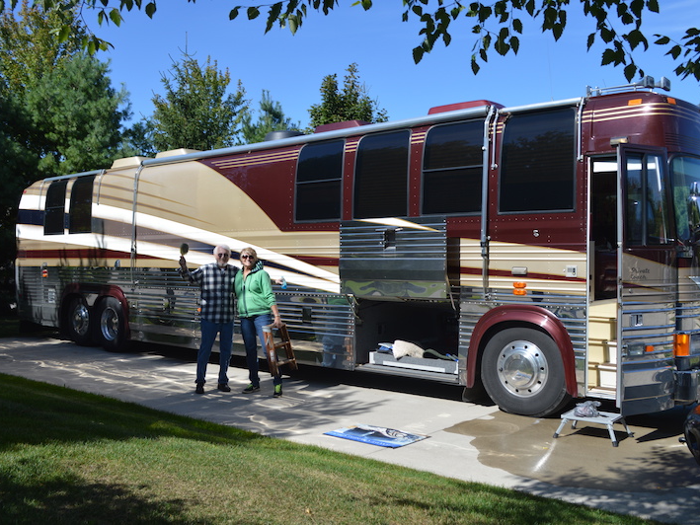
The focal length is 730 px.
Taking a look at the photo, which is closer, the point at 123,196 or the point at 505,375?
the point at 505,375

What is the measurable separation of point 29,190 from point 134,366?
5836mm

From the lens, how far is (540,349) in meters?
8.02

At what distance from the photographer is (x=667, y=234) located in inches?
297

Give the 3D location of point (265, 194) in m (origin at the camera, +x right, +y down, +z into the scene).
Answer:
(-1.25, -1.00, 10.79)

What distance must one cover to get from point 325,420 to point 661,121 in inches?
188

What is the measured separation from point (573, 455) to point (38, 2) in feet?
20.0

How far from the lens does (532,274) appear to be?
8.03 metres

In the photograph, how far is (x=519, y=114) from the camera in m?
8.35

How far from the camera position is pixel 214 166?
38.3ft

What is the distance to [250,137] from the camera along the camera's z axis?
24.2m

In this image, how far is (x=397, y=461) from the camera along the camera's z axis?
6.64 meters

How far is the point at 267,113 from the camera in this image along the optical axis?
2437 cm

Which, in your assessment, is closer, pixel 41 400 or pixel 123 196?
pixel 41 400

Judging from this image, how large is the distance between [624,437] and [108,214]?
9790 mm

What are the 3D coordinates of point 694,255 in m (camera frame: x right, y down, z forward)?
(3.57, -0.08, 7.68)

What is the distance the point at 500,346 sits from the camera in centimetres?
834

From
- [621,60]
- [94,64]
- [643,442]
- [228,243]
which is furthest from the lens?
[94,64]

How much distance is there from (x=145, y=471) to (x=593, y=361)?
4.75 metres

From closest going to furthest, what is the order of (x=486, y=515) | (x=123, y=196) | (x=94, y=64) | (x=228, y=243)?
(x=486, y=515), (x=228, y=243), (x=123, y=196), (x=94, y=64)

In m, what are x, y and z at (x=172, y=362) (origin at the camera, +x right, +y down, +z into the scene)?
(-3.08, 1.74, 12.63)

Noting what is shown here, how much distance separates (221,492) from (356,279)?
4.96 metres
